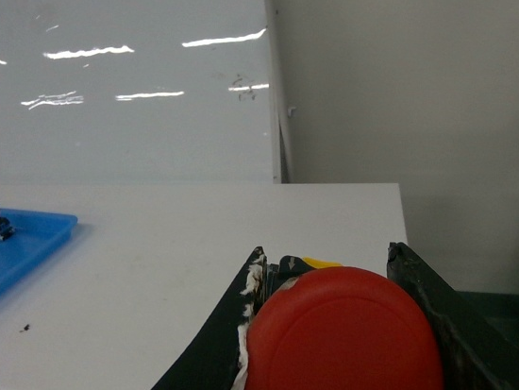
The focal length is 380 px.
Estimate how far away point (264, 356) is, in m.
0.062
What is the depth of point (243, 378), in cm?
6.5
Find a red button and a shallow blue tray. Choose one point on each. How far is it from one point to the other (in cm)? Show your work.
Red button: at (345, 330), depth ≈ 6.7 cm
Shallow blue tray: at (41, 232), depth ≈ 71.5 cm
Difference across the image ≈ 49.8 cm
Depth difference = 71.5 − 6.7 = 64.8 cm
Straight-line distance = √(difference across the image² + depth difference²) = √(49.8² + 64.8²) = 81.7 cm
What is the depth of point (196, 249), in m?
0.629
